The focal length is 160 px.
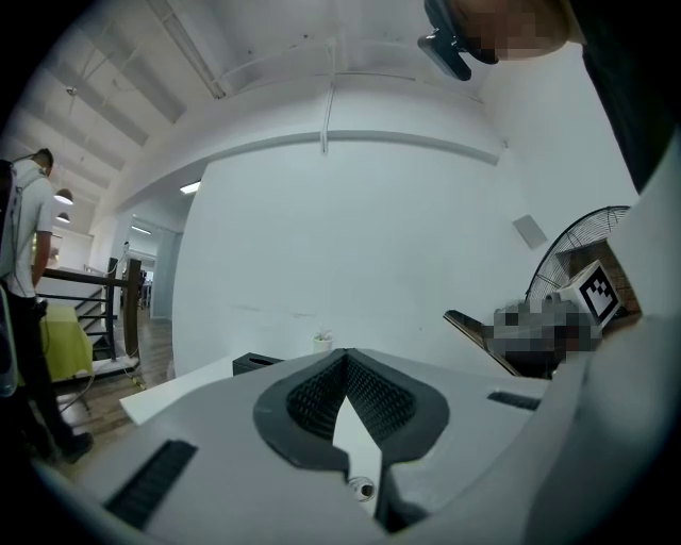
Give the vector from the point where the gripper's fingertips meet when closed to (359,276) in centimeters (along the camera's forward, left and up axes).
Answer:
(64.5, -7.3, 2.8)

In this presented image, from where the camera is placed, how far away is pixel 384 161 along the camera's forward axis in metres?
0.84

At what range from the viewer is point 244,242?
2.747 feet

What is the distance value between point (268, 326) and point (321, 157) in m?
1.03

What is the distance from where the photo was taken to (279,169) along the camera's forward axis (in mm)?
893

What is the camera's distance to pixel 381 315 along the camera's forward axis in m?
0.72

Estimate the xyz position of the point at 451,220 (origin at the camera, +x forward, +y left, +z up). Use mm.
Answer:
(756, -597, 273)

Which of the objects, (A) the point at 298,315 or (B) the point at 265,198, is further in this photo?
(B) the point at 265,198

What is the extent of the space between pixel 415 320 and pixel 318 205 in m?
0.76

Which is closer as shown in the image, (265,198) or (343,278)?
(343,278)

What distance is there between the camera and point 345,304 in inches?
29.16

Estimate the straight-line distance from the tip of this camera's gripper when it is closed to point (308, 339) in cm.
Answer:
70.1

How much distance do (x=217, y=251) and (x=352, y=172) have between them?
37.17 inches

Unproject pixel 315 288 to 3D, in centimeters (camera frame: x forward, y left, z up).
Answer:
(76.3, 12.7, -8.7)

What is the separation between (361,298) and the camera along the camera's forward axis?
739 mm

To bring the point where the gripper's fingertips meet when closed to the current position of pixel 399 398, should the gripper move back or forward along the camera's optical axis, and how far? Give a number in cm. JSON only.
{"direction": "back", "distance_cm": 5.2}

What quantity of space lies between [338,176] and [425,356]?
3.477 feet

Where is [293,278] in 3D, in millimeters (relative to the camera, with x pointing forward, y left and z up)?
(780, 243, -37)

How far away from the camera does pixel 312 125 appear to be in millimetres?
863

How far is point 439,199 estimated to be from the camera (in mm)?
779

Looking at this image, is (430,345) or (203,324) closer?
(430,345)

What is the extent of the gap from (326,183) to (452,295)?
90.2cm

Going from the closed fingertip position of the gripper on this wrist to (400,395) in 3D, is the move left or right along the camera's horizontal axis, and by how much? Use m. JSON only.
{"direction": "right", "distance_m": 0.018}

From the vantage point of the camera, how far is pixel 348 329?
0.72 meters

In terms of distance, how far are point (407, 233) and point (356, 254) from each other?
27.7 cm
